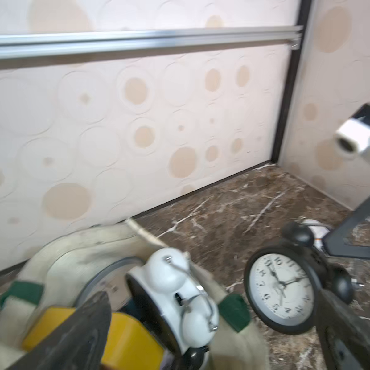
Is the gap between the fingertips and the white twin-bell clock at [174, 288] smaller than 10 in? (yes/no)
yes
